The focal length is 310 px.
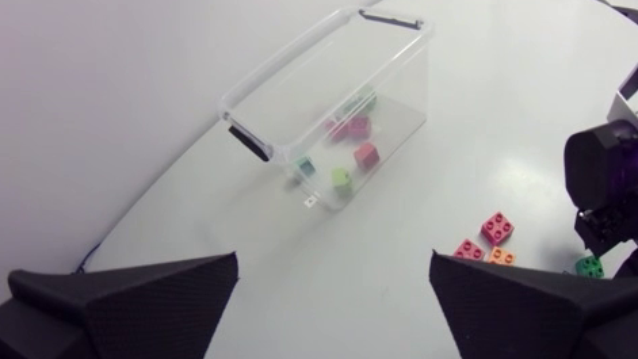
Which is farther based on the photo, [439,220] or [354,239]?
[354,239]

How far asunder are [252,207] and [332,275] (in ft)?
0.640

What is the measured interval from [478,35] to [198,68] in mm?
641

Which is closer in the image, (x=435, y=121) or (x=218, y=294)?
(x=218, y=294)

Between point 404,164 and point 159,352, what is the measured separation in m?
0.442

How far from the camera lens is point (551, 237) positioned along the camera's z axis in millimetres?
310

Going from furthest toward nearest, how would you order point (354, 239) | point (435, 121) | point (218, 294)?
point (435, 121) → point (354, 239) → point (218, 294)

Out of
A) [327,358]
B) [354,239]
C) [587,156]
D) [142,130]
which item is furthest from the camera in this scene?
[142,130]

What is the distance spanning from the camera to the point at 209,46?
616 mm

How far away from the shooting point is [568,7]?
54.0cm

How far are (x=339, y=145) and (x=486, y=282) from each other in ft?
1.010

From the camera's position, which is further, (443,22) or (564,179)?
(443,22)

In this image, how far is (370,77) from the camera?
12.79 inches

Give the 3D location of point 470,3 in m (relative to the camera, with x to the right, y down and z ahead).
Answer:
(0.409, -0.485, 0.666)

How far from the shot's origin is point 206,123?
2.340ft

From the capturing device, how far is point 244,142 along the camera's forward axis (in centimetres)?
36.9

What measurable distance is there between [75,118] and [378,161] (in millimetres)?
613

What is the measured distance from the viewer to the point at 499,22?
58.4 centimetres

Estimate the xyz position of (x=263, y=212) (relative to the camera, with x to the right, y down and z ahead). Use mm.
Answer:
(-93, 54, 506)

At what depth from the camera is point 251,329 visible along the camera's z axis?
39.3 centimetres

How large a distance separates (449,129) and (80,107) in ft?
2.341

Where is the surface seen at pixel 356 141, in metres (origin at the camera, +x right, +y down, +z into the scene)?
(0.048, -0.048, 0.385)

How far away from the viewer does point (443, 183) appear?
16.39 inches
